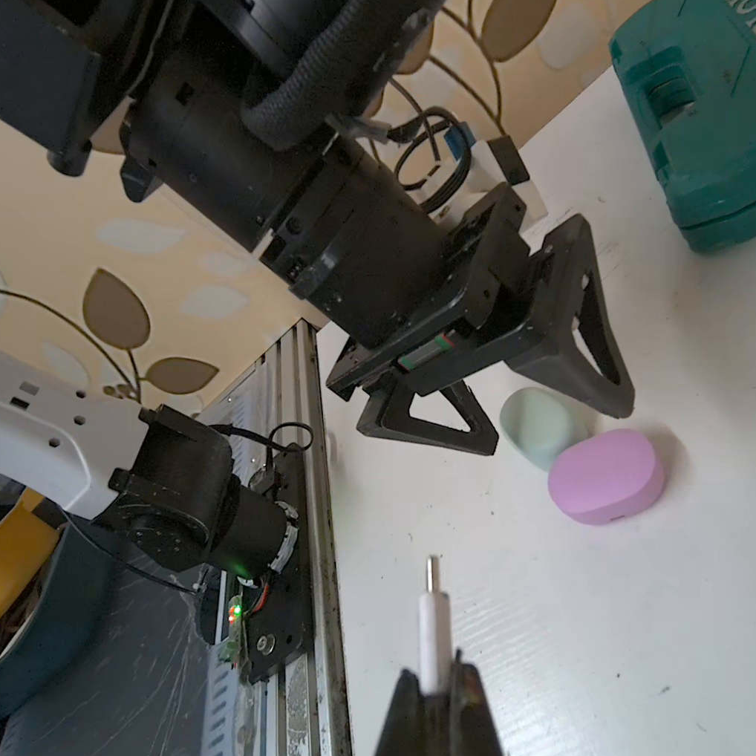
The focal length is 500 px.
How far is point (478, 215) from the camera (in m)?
0.205
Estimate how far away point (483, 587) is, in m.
0.296
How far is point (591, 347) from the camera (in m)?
0.221
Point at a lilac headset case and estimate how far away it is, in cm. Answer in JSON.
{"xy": [607, 476], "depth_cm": 26.6}
